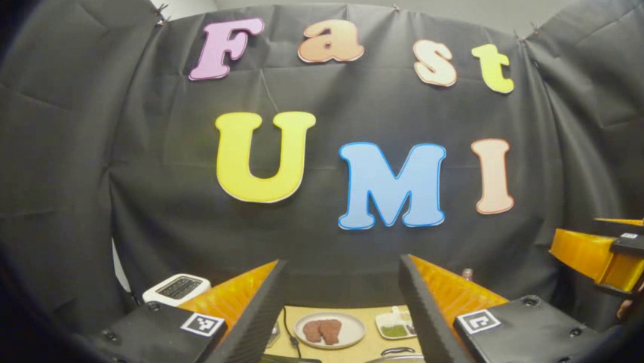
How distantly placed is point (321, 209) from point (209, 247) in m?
0.442

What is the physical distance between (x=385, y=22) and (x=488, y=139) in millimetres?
686

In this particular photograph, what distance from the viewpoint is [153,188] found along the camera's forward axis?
769 mm

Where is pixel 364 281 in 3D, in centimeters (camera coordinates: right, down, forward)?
(14.2, 40.3, 77.6)

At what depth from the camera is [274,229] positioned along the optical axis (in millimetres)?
773

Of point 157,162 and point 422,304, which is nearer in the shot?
point 422,304

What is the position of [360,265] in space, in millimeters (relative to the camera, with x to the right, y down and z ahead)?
(127, 329, 774)

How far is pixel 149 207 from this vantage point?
773mm

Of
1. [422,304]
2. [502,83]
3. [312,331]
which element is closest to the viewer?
[422,304]

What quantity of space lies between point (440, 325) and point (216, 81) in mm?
967

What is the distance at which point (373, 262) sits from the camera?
0.773m

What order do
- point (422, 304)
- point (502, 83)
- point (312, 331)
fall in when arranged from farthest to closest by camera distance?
point (502, 83) > point (312, 331) > point (422, 304)

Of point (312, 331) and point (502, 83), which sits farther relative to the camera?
point (502, 83)

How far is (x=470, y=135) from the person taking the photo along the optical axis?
0.749m

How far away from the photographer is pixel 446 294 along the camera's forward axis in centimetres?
9.8

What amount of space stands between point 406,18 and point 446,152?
675 mm

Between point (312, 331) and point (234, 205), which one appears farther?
point (234, 205)

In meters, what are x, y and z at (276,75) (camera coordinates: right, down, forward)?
(-0.171, -0.428, 0.778)

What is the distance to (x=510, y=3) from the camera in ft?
3.681

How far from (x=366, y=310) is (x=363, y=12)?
1.354 m

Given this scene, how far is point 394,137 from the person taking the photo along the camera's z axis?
2.510ft

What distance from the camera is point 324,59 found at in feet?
2.622

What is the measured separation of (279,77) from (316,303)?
93.7cm
